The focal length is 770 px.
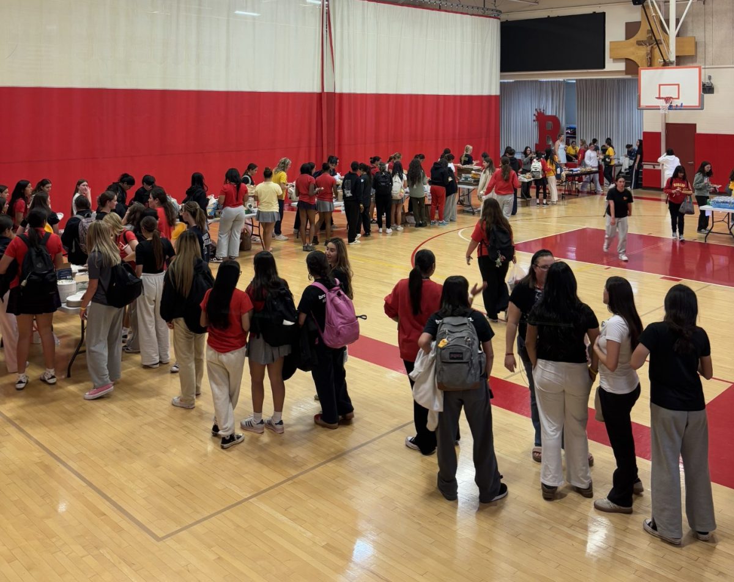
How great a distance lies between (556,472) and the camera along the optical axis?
16.9ft

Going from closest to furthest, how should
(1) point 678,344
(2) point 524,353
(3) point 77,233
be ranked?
(1) point 678,344, (2) point 524,353, (3) point 77,233

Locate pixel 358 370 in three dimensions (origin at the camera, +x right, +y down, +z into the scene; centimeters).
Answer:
(-8, 81, 787)

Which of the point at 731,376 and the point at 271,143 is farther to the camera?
the point at 271,143

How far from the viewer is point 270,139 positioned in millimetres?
18438

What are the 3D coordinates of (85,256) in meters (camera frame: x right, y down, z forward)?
(-3.10, -0.38, 8.48)

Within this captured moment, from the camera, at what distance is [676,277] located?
38.2ft

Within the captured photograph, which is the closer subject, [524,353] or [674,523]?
[674,523]

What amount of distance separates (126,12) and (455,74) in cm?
1072

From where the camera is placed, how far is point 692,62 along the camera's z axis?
20484mm

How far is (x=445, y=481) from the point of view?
17.1 ft

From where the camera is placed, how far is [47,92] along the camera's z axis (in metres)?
14.4

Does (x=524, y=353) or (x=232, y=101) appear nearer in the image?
(x=524, y=353)

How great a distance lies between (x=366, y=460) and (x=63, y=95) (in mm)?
11631

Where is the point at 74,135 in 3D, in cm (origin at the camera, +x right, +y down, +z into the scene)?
(-568, -302, 1494)

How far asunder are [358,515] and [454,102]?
19561 millimetres

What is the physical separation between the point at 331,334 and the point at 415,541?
69.0 inches

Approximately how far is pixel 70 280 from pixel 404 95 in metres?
15.1

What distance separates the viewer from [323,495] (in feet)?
17.6

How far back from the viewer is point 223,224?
41.7 feet

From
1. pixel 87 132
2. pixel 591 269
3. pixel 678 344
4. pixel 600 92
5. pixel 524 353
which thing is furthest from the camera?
pixel 600 92

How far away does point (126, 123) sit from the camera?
15.7m

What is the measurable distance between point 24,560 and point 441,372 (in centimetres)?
275
